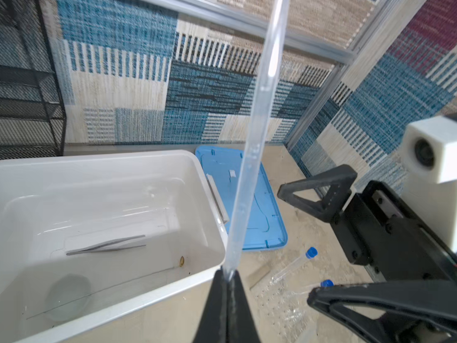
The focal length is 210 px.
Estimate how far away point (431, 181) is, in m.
0.138
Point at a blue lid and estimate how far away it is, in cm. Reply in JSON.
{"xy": [220, 161], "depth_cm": 69.8}
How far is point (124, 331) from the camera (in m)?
0.361
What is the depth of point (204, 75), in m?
0.577
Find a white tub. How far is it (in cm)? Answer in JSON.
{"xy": [34, 207], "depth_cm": 36.1}
